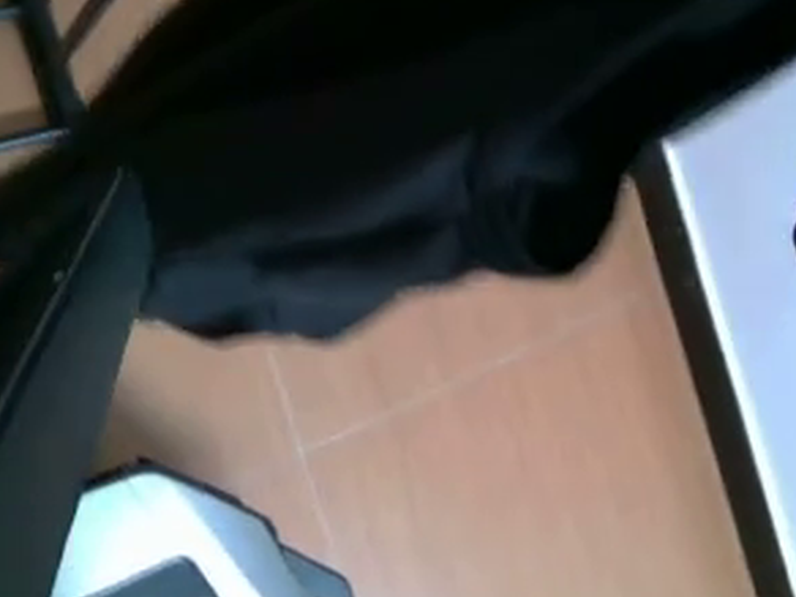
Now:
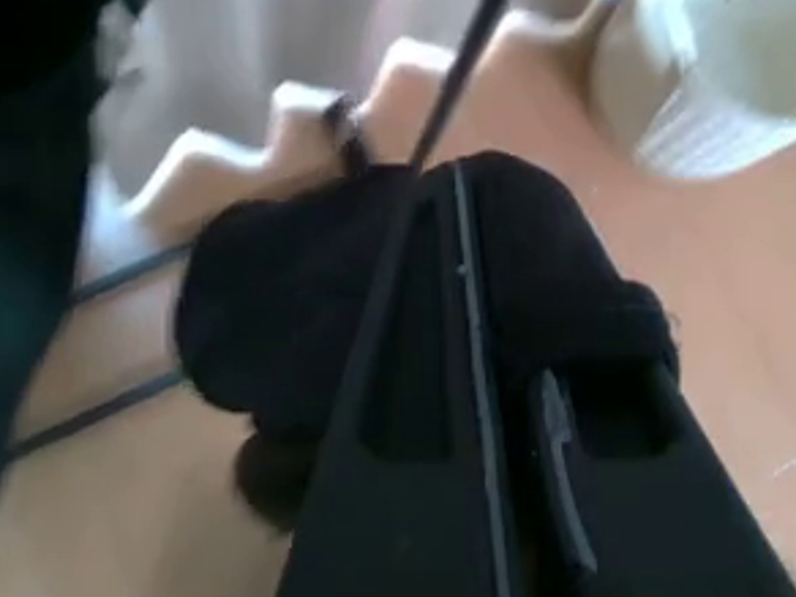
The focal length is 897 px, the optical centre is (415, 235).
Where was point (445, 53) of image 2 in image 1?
out of view
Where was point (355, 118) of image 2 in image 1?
out of view
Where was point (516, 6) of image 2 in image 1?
out of view
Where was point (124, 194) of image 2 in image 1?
out of view
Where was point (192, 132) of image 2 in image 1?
out of view
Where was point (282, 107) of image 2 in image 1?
out of view
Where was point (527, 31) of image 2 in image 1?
out of view
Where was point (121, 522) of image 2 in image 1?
out of view
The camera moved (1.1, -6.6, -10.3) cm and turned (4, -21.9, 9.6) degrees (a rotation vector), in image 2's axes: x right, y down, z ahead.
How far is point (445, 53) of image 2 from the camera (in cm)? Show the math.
Match in image 1: out of view, so can't triangulate
Depth by eye ~ 144.1 cm
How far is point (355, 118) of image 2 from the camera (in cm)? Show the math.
Match in image 1: out of view, so can't triangulate
Depth by eye ~ 141.7 cm
